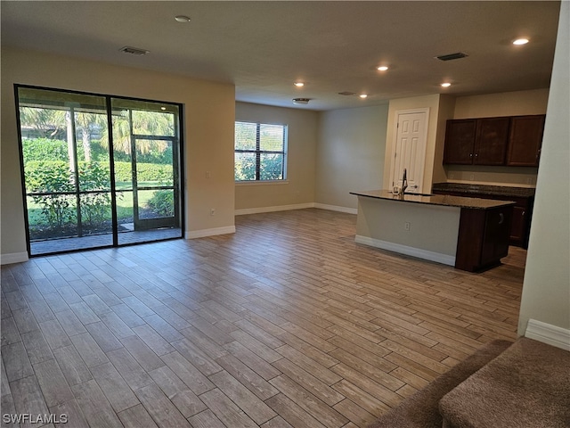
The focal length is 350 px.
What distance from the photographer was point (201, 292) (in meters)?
3.65

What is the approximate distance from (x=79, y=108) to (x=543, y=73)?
6326 millimetres

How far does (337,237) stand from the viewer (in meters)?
6.32

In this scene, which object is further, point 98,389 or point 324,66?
point 324,66

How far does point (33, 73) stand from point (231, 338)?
408 cm

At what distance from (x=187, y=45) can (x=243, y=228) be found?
3.74m

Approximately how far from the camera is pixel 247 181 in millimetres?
8523

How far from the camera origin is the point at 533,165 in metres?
5.85

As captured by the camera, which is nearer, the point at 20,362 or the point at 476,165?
the point at 20,362

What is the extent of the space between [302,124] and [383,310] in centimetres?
691

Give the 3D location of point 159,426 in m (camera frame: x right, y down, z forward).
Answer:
(-0.65, 1.11, 1.84)

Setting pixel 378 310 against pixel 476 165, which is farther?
pixel 476 165

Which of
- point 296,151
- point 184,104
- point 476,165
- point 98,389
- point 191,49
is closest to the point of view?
point 98,389

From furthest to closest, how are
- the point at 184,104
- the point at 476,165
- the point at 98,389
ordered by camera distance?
the point at 476,165
the point at 184,104
the point at 98,389

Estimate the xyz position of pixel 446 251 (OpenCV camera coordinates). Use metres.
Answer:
(2.20, 0.51, 4.80)

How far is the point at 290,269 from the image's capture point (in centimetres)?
445

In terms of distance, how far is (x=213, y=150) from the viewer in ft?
19.9

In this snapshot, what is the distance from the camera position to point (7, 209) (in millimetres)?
4328

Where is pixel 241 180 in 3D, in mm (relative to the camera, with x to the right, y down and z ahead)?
(-1035, -800, 8461)

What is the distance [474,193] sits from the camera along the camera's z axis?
6172 millimetres

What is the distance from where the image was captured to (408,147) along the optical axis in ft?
23.2

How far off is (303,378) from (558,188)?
6.24ft

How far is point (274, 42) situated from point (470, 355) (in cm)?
337
